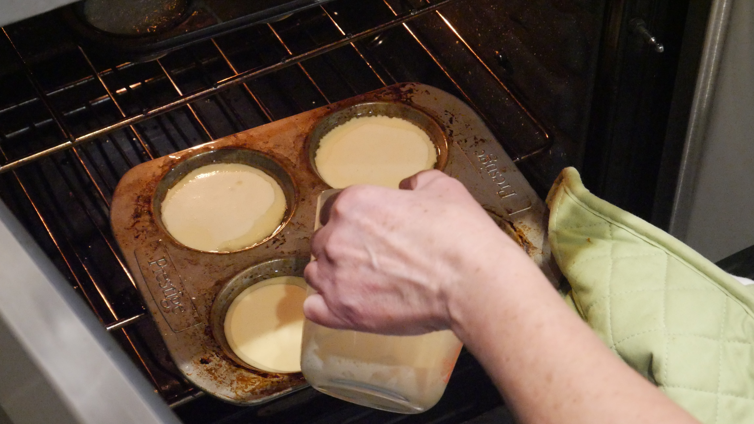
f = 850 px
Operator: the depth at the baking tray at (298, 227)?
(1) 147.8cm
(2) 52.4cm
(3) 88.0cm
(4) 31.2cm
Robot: 2
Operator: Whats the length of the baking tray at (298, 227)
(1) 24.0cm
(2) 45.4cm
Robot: 1
